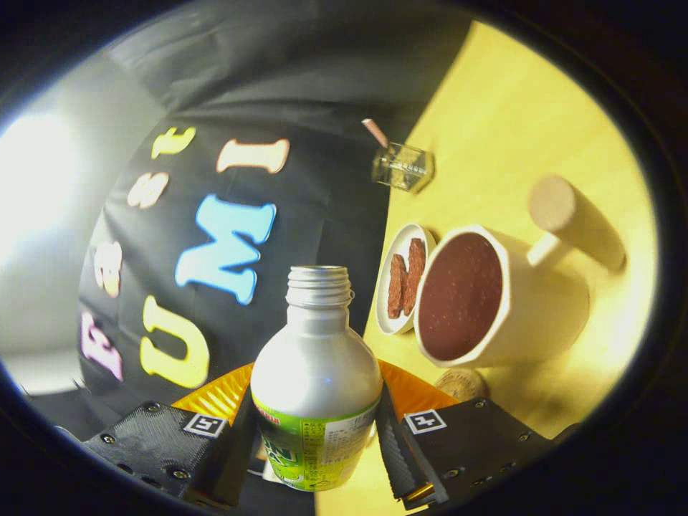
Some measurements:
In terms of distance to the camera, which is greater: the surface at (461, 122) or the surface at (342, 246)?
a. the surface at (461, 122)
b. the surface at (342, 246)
b.
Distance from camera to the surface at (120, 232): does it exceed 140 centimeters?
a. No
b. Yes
a.
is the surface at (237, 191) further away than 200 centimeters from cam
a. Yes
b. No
b.
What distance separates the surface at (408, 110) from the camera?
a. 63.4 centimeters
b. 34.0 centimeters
a.
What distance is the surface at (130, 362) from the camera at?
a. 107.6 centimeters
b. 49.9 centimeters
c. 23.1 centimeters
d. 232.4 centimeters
b.
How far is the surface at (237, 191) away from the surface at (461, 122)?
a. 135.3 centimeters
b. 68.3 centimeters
b.
